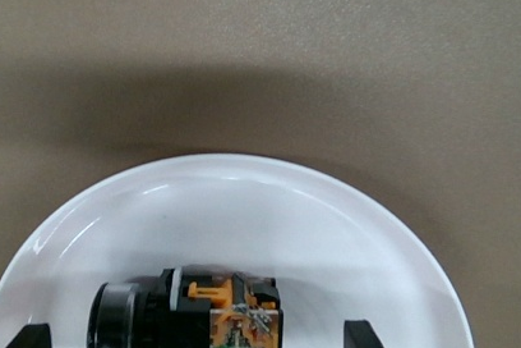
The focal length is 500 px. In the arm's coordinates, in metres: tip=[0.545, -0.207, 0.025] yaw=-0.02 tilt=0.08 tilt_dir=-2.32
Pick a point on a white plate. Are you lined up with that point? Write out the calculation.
White plate: pixel (330, 227)
Going straight down, the gripper lands at: (198, 326)
Error right in the image: about 0.047 m
Error up in the image: about 0.028 m
Image right, in the arm's axes = (cos(yaw), sin(yaw)) = (cos(-0.02), sin(-0.02)) = (1.000, -0.020)
Image up, in the arm's axes = (-sin(yaw), cos(yaw)) = (0.020, 1.000)
Move = error right * image right + error up * image up = 0.047 * (1.000, -0.020) + 0.028 * (0.020, 1.000) = (0.048, 0.027) m
New position = tip + move = (0.545, -0.207) + (0.048, 0.027) = (0.593, -0.180) m
Length of the move = sqrt(0.048^2 + 0.027^2) = 0.055 m
Lined up (within 0.02 m)? 0.055 >= 0.02, so no
